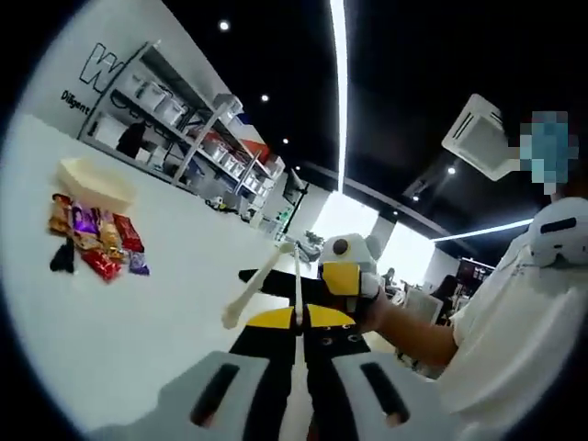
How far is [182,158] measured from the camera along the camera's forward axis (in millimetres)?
2527

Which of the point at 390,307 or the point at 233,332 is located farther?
the point at 390,307

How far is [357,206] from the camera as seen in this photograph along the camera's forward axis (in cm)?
562.9

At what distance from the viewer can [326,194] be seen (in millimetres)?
5817

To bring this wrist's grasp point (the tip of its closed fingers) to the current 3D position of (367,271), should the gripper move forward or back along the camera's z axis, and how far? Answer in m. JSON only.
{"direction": "forward", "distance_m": 0.102}

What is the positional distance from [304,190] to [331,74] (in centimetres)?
165.3

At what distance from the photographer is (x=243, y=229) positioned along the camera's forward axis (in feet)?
3.495

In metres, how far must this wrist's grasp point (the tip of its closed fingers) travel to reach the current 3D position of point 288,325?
0.037

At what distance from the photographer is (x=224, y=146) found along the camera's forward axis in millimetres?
3343

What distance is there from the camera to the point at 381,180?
421.8cm

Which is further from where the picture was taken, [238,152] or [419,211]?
[419,211]

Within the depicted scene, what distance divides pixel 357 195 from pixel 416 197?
1.819m

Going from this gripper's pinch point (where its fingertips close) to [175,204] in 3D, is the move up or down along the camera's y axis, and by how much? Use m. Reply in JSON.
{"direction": "up", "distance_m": 0.114}

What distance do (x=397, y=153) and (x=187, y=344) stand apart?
11.949 feet

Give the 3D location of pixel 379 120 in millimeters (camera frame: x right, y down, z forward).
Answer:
(1224, -1491, 2432)

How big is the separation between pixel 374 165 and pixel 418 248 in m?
3.149

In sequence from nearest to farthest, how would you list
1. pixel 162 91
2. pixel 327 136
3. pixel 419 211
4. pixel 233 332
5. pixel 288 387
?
pixel 288 387, pixel 233 332, pixel 162 91, pixel 327 136, pixel 419 211

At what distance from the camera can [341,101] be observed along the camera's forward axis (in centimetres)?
207.1

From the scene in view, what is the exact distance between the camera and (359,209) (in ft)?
18.342

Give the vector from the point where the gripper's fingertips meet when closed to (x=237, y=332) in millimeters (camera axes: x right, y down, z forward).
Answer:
(-64, 72, 56)

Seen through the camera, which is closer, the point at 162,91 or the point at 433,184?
the point at 162,91

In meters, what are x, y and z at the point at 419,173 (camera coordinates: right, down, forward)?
(2.305, -0.904, 3.081)

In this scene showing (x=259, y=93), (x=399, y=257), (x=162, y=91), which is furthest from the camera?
(x=399, y=257)

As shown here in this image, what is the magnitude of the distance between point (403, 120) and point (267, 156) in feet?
11.765

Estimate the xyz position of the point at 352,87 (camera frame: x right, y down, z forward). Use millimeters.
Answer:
(721, -1760, 2053)

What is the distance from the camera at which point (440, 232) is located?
4.496 meters

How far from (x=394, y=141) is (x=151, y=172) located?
3.554 m
